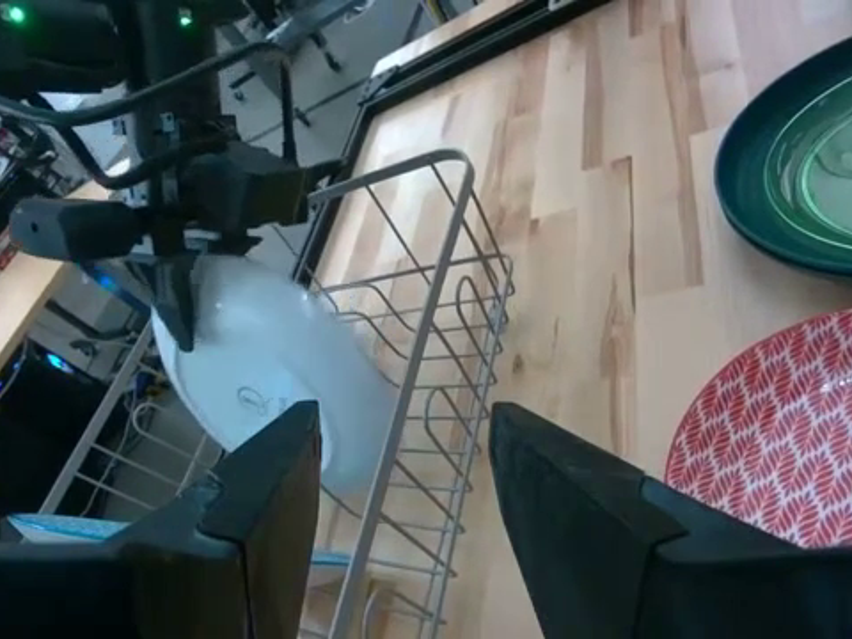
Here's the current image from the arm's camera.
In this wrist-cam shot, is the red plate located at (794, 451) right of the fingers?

yes

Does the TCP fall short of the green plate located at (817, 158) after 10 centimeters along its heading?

yes

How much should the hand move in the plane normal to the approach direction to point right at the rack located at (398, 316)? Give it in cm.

right: 2.8 centimeters and down: 11.9 centimeters

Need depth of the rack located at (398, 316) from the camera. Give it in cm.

53.2 centimeters

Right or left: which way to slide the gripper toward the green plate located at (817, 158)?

right

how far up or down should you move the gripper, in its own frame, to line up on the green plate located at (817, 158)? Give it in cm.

up: 3.1 centimeters

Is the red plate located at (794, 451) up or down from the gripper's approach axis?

down

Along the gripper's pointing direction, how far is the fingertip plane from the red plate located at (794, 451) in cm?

15.4 centimeters

